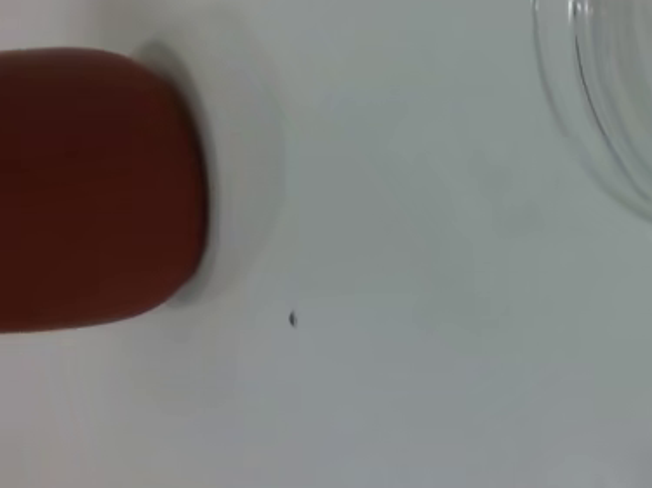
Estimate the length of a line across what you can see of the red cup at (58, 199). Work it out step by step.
Real size: about 8.9 cm
Edge pixels: (58, 51), (58, 327)
Size in the image = 327 - 51 = 276 px
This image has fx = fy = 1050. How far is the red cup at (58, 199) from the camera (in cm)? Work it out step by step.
Distance = focal length * real size / size in the image = 1050 * 8.9 / 276 = 33.9 cm
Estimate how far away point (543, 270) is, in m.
0.226
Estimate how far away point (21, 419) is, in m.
0.556
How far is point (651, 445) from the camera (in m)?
0.207
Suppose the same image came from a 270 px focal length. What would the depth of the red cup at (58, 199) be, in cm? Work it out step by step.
Distance = focal length * real size / size in the image = 270 * 8.9 / 276 = 8.7 cm
